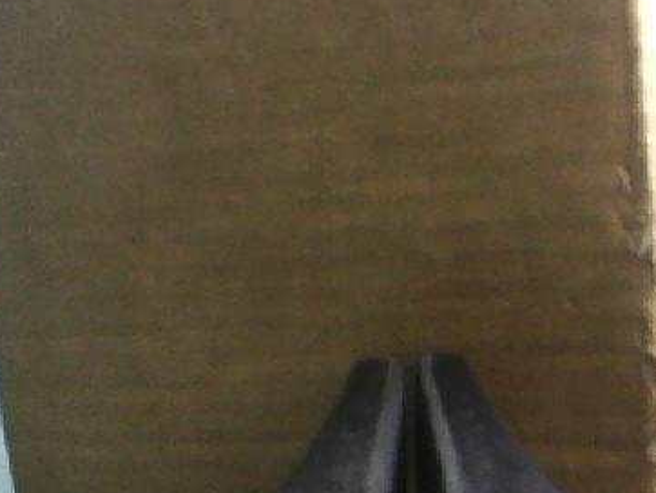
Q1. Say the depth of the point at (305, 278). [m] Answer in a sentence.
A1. From the lens, the point at (305, 278) is about 0.125m away.

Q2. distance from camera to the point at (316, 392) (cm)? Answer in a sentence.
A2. The camera sees the point at (316, 392) at a depth of 12.8cm.

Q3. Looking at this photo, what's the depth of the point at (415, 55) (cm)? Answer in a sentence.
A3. Measured from the camera, the point at (415, 55) is 11.3cm away.

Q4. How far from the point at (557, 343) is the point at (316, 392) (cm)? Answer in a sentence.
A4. Going straight from the point at (316, 392) to the point at (557, 343) covers 3.5cm.

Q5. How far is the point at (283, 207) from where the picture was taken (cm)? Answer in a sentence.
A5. The point at (283, 207) appears at a camera distance of 12.3cm.

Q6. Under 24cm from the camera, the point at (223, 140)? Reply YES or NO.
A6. YES.

